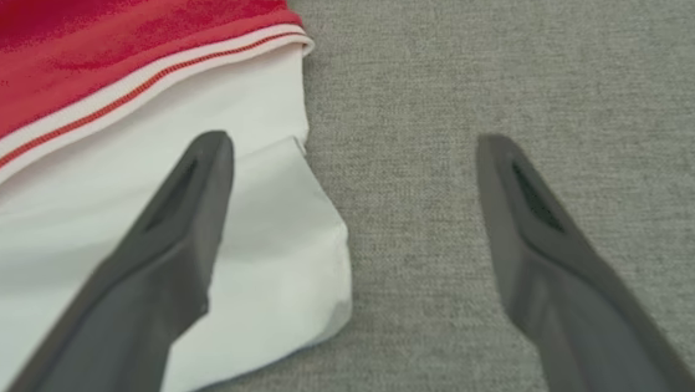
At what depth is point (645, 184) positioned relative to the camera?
166 mm

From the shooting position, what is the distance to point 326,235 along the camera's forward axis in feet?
0.544

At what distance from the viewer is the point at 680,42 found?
7.65 inches

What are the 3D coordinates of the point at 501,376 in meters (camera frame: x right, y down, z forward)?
(0.034, 0.039, 0.143)

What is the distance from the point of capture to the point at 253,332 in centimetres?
15.3

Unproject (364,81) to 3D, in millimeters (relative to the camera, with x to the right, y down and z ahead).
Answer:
(6, -38, 199)

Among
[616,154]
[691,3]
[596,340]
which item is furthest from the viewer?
[691,3]

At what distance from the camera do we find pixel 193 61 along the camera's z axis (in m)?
0.191

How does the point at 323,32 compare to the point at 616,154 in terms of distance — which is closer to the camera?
the point at 616,154

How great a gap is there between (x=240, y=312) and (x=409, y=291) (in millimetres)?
42

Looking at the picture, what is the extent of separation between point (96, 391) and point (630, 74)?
0.578ft

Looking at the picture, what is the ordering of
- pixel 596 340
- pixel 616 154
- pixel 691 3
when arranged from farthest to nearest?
1. pixel 691 3
2. pixel 616 154
3. pixel 596 340

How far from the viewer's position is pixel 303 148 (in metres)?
0.184

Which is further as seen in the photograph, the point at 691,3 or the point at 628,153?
the point at 691,3

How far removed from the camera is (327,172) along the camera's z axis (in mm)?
179

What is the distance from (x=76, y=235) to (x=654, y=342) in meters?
0.137

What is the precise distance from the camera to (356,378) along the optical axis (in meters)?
0.147

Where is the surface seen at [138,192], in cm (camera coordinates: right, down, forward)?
(-5.8, -0.1, 17.0)

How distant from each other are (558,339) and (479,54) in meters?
0.137

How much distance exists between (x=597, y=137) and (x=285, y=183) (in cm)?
8.9

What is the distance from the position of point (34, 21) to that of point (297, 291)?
13.3 centimetres

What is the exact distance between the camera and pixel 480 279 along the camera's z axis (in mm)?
156
